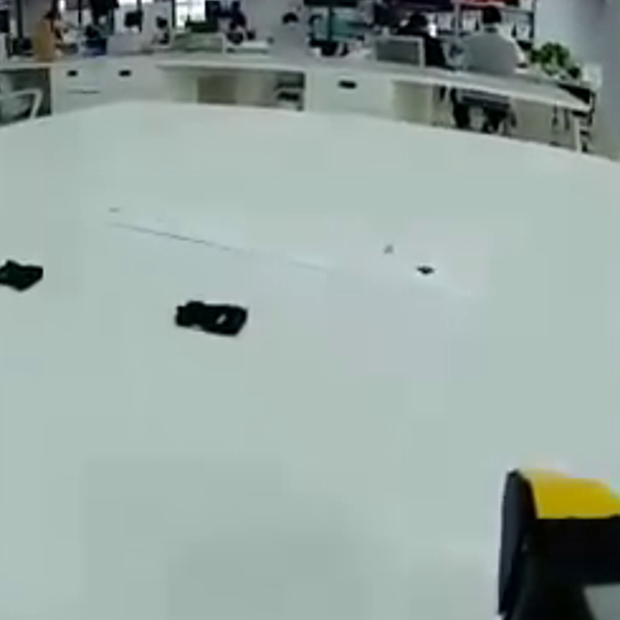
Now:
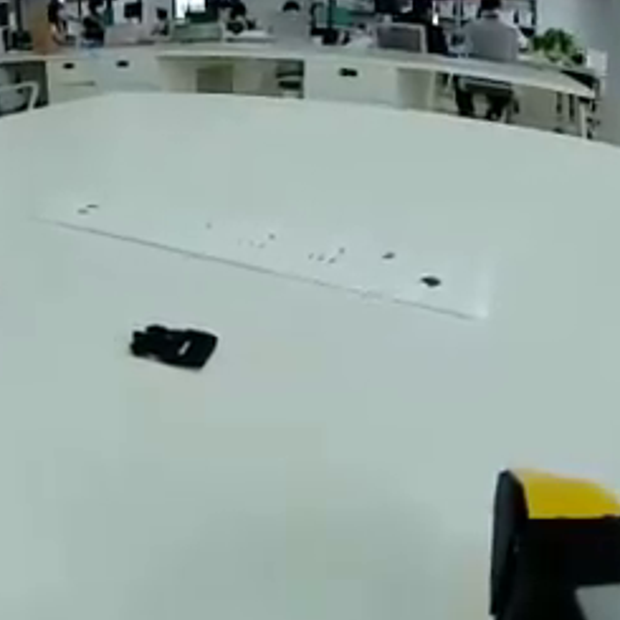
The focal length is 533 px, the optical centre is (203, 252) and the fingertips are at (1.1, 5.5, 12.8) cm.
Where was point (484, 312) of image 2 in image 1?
[483, 305]
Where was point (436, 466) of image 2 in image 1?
[445, 456]
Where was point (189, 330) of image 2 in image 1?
[224, 305]
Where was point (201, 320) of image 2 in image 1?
[234, 300]
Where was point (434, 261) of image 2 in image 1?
[436, 258]
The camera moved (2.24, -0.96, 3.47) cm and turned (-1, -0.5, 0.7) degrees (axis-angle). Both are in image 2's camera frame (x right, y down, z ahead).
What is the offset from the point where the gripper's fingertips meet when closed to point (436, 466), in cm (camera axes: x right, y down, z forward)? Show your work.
In image 1: (445, 456)
Lens distortion: too large to triangulate
Estimated depth ~ 14.3 cm
Right of the camera ~ 7.2 cm
Down from the camera ~ 6.6 cm
Offset = (right, down, depth) - fingertips = (7.2, 6.6, 14.3) - (1.1, 5.5, 12.8) = (6.1, 1.1, 1.5) cm
Is that point where the fingertips would close? no
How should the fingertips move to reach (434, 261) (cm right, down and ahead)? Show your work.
In image 1: (436, 258)
Lens distortion: too large to triangulate
Estimated depth ~ 27.0 cm
Right of the camera ~ 12.5 cm
Down from the camera ~ 0.5 cm
Offset = (right, down, depth) - fingertips = (12.5, 0.5, 27.0) - (1.1, 5.5, 12.8) = (11.4, -5.0, 14.2) cm
Is that point where the fingertips would close? no
